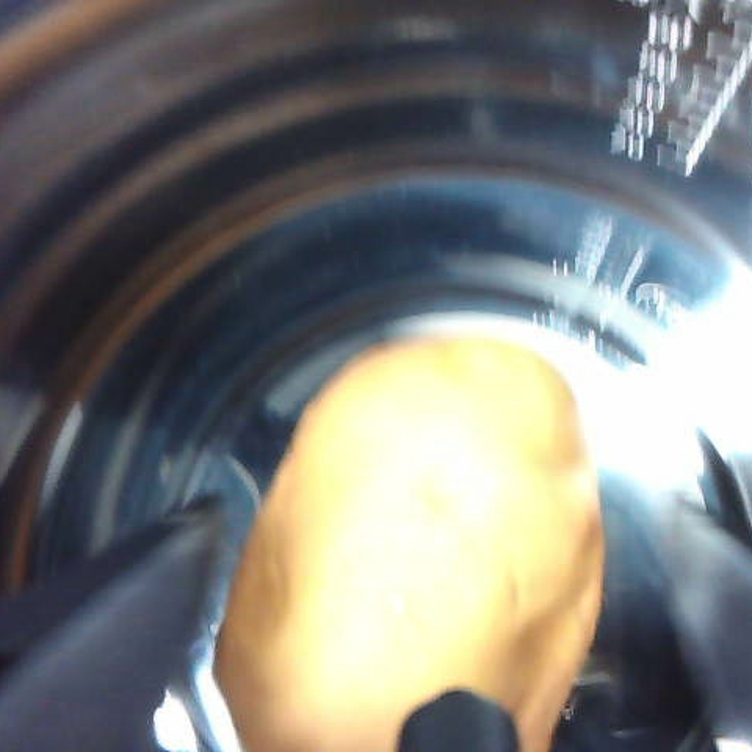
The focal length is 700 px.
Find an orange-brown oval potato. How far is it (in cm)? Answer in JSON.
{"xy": [422, 563], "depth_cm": 9.2}
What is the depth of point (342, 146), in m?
0.146
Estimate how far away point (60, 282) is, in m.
0.134
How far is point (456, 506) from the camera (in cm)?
9.4
